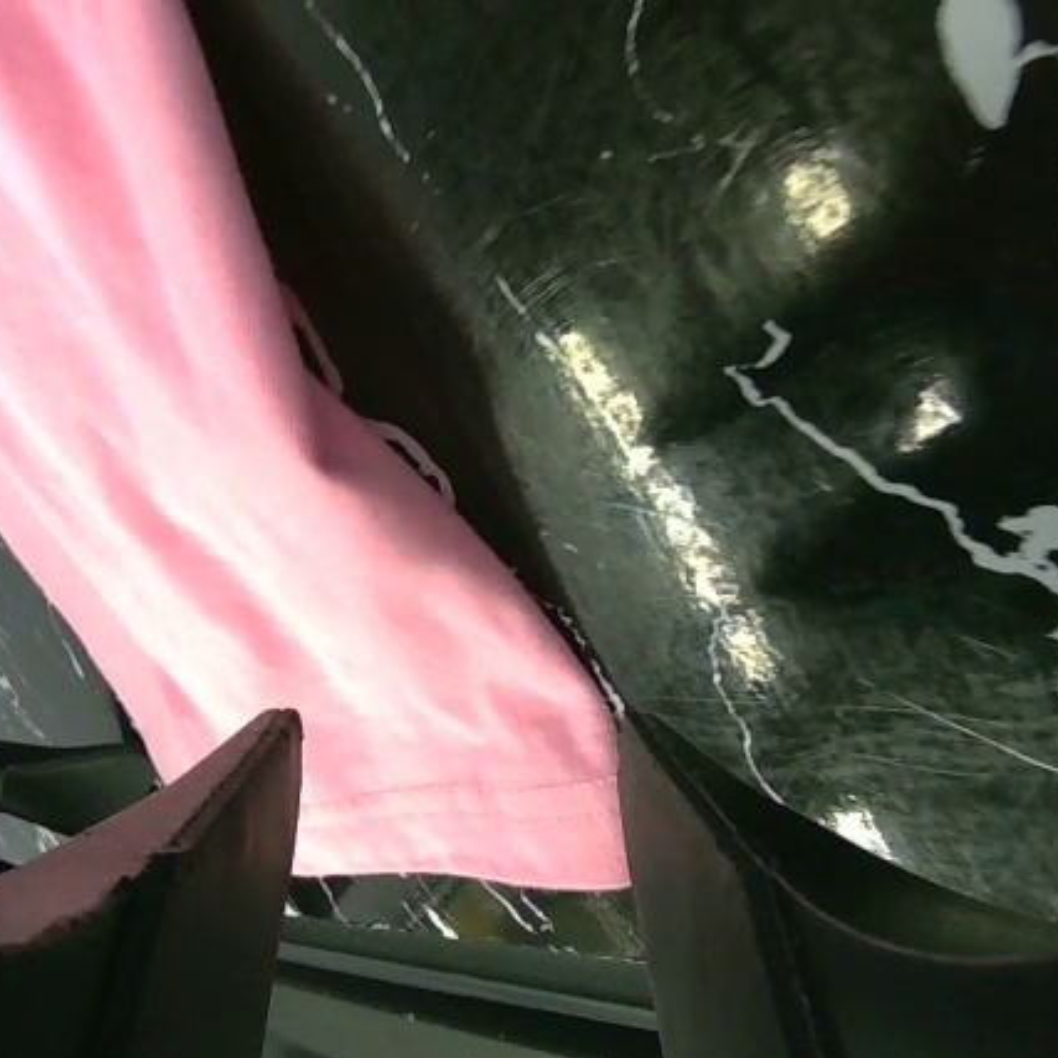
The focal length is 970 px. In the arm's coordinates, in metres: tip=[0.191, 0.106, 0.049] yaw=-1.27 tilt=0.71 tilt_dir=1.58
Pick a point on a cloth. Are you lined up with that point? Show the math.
Cloth: pixel (3, 187)
Where the gripper would land if lowered vertically: (600, 602)
Gap right in the image ≈ -0.139 m
Gap up in the image ≈ 0.052 m
Image right, in the arm's axes = (cos(yaw), sin(yaw)) = (cos(-1.27), sin(-1.27)) = (0.296, -0.955)
Image up, in the arm's axes = (-sin(yaw), cos(yaw)) = (0.955, 0.296)
Move = gap right × image right + gap up × image up = -0.139 × (0.296, -0.955) + 0.052 × (0.955, 0.296) = (0.009, 0.148) m
Target = tip + move = (0.191, 0.106) + (0.009, 0.148) = (0.200, 0.254) m
Distance to move = √(0.009² + 0.148²) = 0.148 m
Lined up (within 0.02 m)? 0.148 ≥ 0.02, so no
